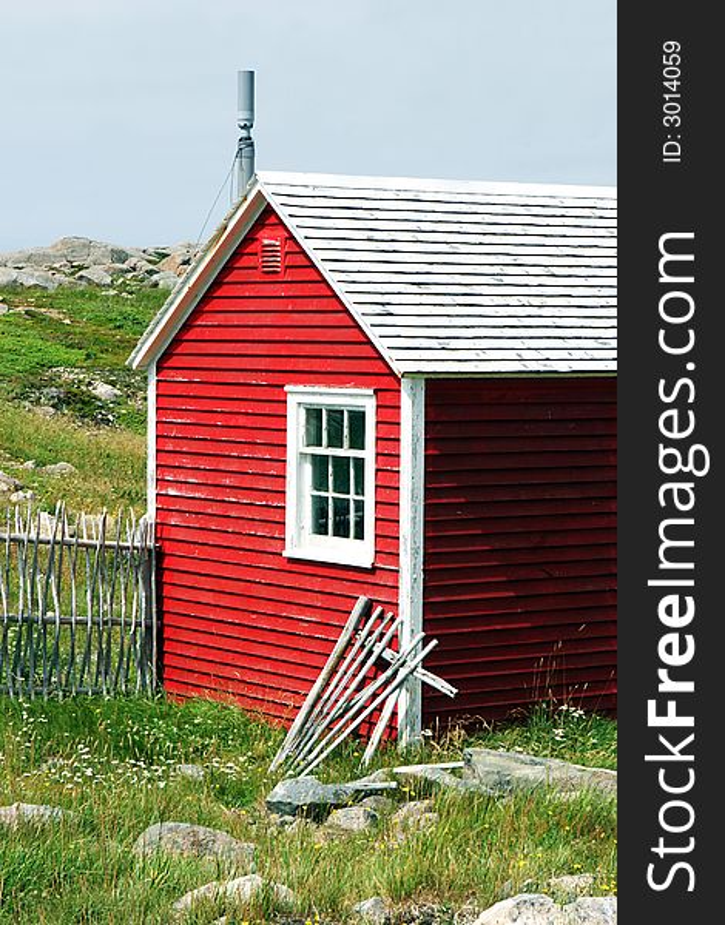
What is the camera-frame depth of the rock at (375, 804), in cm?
1106.2
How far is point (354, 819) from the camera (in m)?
10.484
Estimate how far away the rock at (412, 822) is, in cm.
1033.6
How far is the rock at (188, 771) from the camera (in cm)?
1268.4
